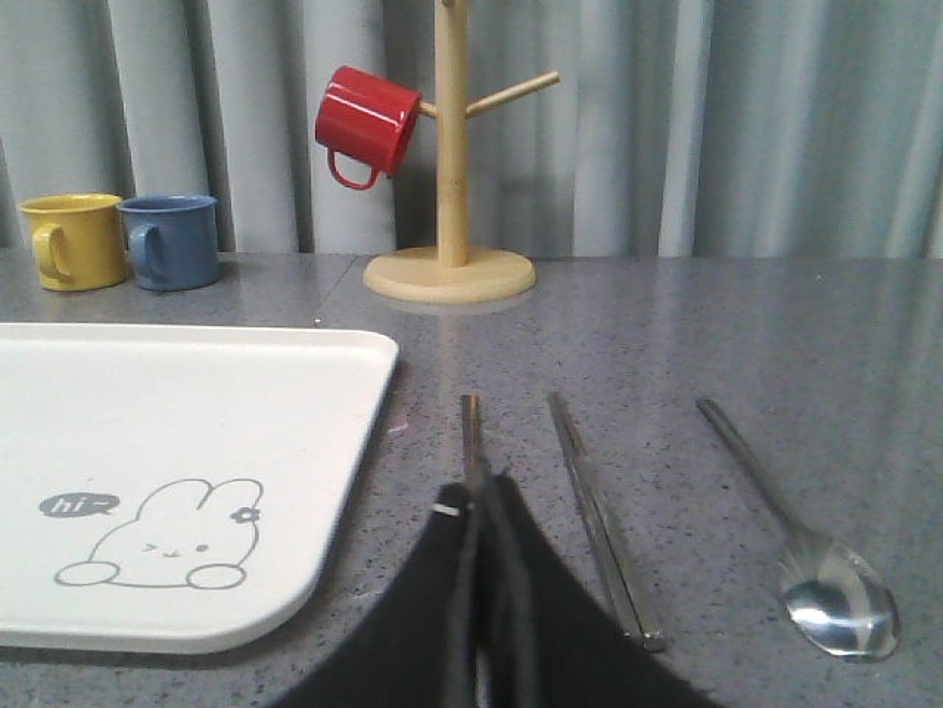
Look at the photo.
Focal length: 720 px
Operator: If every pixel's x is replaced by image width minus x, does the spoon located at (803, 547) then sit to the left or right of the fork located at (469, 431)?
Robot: Left.
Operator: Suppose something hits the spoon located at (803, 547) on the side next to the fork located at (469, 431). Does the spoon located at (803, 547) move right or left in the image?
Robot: Right.
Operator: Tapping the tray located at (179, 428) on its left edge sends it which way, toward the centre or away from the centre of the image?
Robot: Toward the centre.
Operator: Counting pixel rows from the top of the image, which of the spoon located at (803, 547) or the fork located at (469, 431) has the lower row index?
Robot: The fork.
